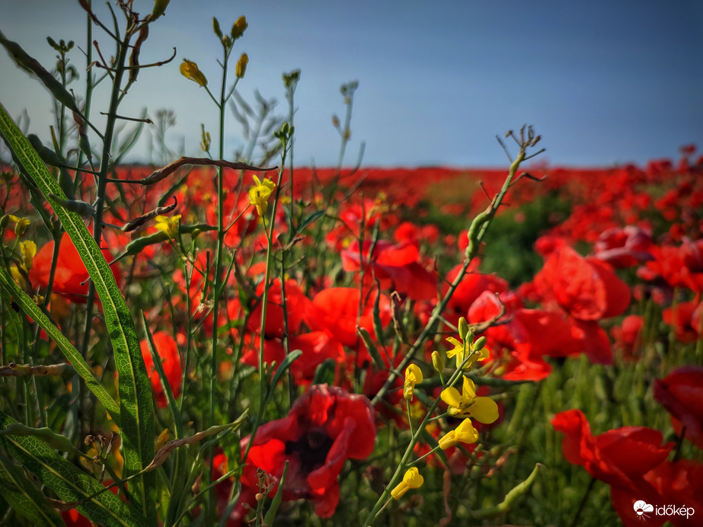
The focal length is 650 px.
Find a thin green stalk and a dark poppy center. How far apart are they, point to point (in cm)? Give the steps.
Thin green stalk: pixel (469, 254), depth ≈ 26.1 cm
Dark poppy center: pixel (311, 448), depth ≈ 28.6 cm
Difference in the image plane ≈ 10.8 cm
Depth difference = 28.6 - 26.1 = 2.5 cm
Straight-line distance = √(difference in the image plane² + depth difference²) = √(10.8² + 2.5²) = 11.1 cm
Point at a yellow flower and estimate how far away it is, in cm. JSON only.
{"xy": [470, 403], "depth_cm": 21.2}
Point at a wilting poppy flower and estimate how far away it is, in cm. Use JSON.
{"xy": [313, 445], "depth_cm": 28.6}
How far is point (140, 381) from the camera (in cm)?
23.1
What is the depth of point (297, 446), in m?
0.286
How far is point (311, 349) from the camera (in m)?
0.304
